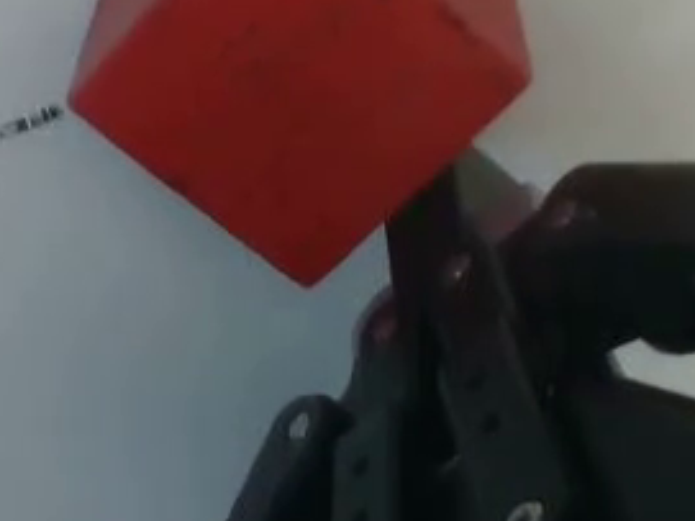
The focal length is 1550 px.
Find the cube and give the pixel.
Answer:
(301, 29)

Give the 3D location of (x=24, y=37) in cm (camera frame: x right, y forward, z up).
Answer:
(-5.8, 28.1, 3.9)

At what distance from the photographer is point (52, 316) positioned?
0.31 m

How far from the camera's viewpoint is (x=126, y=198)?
0.978 ft

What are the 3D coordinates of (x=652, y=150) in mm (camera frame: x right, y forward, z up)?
(56, 293, 20)

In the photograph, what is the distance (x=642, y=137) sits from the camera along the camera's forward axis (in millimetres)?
291

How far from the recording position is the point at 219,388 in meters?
0.32

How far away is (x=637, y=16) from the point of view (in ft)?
0.92

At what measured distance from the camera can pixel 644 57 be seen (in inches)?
11.16

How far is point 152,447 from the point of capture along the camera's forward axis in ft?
1.08

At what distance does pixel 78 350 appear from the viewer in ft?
1.04

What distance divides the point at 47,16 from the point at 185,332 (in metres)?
0.07
